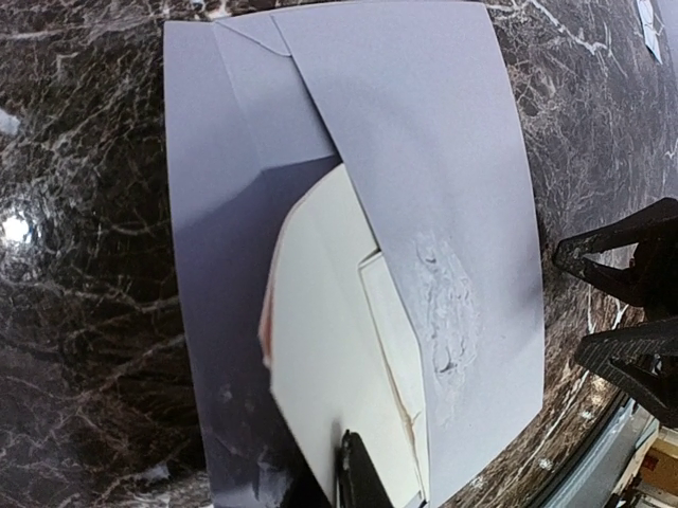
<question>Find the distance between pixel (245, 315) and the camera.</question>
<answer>3.7 inches.</answer>
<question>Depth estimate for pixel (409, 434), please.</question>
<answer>4.9 inches.</answer>
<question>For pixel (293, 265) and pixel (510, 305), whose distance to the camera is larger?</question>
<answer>Pixel (510, 305).</answer>
